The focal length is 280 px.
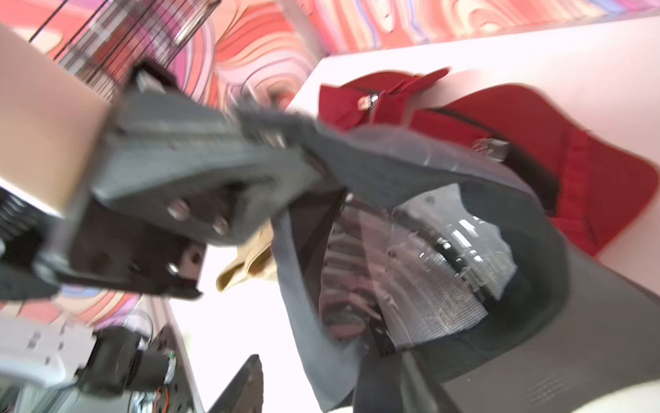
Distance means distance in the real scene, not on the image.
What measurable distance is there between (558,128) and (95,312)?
3.163 ft

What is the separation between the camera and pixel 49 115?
4.31 inches

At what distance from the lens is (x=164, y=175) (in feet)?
0.327

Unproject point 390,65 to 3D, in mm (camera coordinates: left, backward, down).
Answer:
(-129, -594, -277)

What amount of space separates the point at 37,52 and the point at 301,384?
0.362 metres

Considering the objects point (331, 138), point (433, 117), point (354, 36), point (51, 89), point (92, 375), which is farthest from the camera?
point (354, 36)

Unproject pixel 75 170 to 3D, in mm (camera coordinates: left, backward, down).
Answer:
(104, -117, -14)

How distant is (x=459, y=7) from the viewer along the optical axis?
1.636ft

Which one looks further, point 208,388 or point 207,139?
point 208,388

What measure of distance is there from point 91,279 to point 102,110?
0.225 ft

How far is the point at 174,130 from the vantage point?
0.349 feet

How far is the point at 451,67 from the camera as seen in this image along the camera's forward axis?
1.582 feet

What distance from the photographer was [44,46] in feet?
1.716

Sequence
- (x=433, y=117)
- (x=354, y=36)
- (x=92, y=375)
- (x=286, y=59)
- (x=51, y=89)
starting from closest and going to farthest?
(x=51, y=89), (x=433, y=117), (x=92, y=375), (x=354, y=36), (x=286, y=59)

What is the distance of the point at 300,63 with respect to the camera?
2.700 ft

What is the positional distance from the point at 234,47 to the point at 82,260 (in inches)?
29.15

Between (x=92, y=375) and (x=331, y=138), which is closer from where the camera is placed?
(x=331, y=138)

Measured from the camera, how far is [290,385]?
357mm

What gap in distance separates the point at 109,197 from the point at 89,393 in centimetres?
48.8

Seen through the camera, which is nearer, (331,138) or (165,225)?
(331,138)

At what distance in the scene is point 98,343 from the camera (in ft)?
1.396

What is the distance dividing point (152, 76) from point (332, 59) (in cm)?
71.8

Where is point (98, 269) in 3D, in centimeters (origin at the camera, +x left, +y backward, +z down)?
(8.8, -10.8, 2.2)
